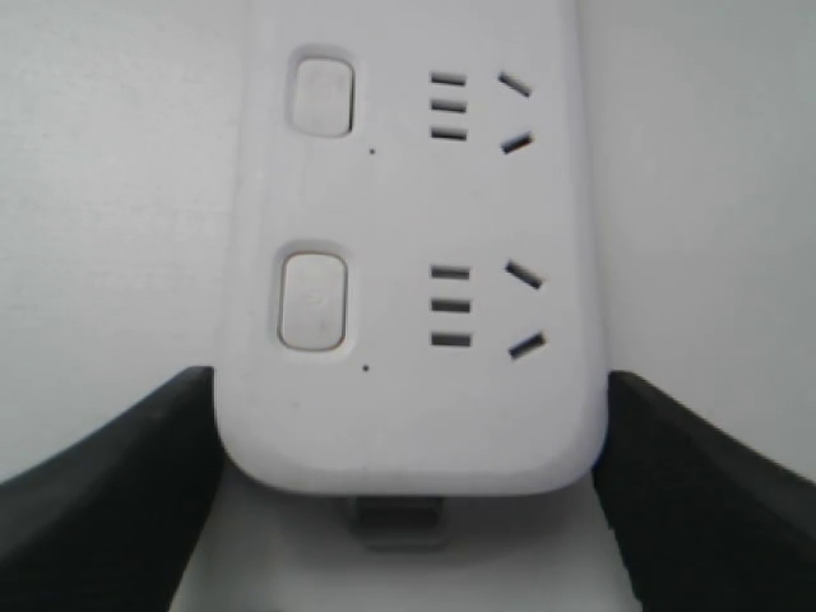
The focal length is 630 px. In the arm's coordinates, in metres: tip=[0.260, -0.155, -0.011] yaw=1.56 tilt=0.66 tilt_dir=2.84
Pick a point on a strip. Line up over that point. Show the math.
Strip: pixel (408, 422)
Spot straight below the gripper: (414, 445)
Error right in the image ~ -0.007 m
Error up in the image ~ 0.003 m
Image right, in the arm's axes = (cos(yaw), sin(yaw)) = (cos(1.56), sin(1.56)) = (0.011, 1.000)
Image up, in the arm's axes = (-sin(yaw), cos(yaw)) = (-1.000, 0.011)
Move = error right * image right + error up * image up = -0.007 * (0.011, 1.000) + 0.003 * (-1.000, 0.011) = (-0.003, -0.007) m
Goal = tip + move = (0.260, -0.155) + (-0.003, -0.007) = (0.257, -0.162) m
Length of the move = sqrt((-0.003)**2 + (-0.007)**2) = 0.008 m
Lined up already (within 0.02 m)? 0.008 < 0.02, so yes
